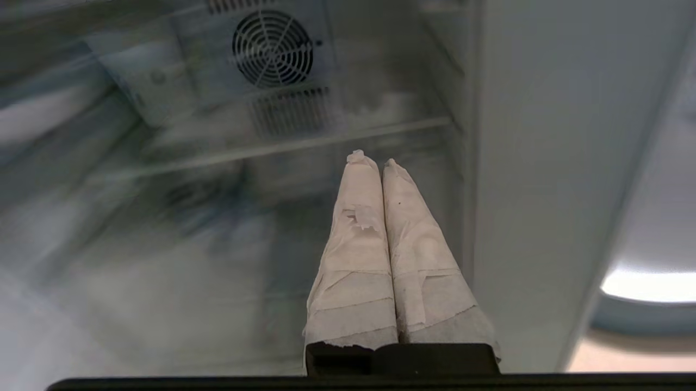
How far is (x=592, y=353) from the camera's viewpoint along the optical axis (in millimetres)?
295

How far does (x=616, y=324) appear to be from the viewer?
0.298m

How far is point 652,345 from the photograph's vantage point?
293 millimetres

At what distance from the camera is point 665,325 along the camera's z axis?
0.289 meters

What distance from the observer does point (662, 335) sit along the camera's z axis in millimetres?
296

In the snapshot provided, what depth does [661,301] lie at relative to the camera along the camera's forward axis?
0.274m

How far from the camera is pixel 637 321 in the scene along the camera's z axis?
0.955ft

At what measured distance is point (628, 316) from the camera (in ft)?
0.949

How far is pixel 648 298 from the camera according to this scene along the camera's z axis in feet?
0.899
